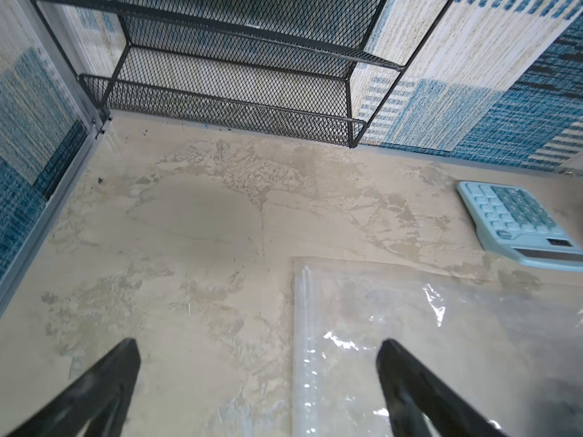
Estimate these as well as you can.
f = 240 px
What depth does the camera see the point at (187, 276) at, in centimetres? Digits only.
27

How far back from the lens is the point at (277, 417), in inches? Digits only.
9

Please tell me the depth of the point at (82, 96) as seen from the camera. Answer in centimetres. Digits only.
34

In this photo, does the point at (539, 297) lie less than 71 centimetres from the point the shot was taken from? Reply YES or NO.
YES.

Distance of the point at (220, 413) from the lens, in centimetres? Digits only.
22

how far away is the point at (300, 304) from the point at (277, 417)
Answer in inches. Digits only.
4

